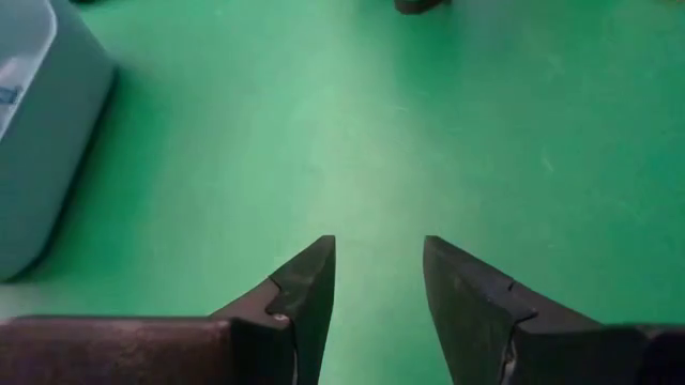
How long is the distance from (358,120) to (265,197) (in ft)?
0.322

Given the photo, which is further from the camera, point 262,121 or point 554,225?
point 262,121

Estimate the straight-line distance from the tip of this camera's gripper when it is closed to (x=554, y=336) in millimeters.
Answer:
64

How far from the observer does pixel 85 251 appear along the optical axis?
10.86 inches

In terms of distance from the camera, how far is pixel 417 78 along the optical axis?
29.6cm

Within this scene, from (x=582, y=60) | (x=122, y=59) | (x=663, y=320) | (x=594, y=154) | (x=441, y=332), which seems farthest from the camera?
(x=122, y=59)

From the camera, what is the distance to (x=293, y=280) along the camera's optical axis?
74mm

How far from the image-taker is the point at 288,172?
27.8 centimetres

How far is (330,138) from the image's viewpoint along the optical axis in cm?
28.5

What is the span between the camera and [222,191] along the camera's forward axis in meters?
0.280

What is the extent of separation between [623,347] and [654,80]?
1.064ft

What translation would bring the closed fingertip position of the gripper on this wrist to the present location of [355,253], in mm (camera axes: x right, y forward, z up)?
(-3, 135, -22)

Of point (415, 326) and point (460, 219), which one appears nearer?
point (415, 326)

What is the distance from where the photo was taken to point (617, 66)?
0.897 feet

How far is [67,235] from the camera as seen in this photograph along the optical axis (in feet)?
0.932

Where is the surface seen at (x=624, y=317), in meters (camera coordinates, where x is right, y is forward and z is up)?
(0.168, 0.207, -0.073)

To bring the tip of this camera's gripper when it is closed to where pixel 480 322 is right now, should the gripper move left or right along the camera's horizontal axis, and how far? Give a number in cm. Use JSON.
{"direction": "right", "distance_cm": 1.7}

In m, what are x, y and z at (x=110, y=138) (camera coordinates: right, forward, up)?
(-0.218, 0.319, 0.053)

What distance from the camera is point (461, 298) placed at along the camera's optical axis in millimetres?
78

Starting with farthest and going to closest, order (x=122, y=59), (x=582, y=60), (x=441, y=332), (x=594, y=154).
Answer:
(x=122, y=59) → (x=582, y=60) → (x=594, y=154) → (x=441, y=332)

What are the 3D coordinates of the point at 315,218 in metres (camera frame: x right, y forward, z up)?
(-0.023, 0.259, -0.017)

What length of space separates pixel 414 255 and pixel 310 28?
0.793ft

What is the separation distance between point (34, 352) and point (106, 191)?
314mm

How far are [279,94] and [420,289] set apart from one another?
8.04 inches

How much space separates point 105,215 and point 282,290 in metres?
0.287

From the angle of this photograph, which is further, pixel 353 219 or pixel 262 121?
pixel 262 121

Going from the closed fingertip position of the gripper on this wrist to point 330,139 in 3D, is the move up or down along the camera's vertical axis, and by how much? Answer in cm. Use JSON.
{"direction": "up", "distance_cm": 6.5}
